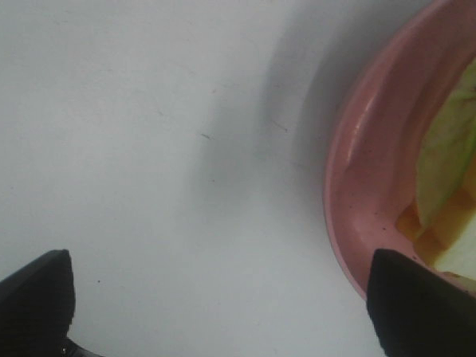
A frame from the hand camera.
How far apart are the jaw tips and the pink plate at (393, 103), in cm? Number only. 14.8
